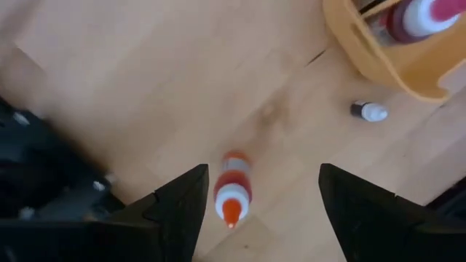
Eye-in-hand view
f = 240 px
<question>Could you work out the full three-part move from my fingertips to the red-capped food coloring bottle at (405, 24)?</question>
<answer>11.3 cm right, 7.2 cm up and 9.0 cm forward</answer>
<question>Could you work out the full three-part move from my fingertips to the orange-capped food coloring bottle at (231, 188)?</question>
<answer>1.3 cm left, 5.3 cm down and 7.0 cm forward</answer>
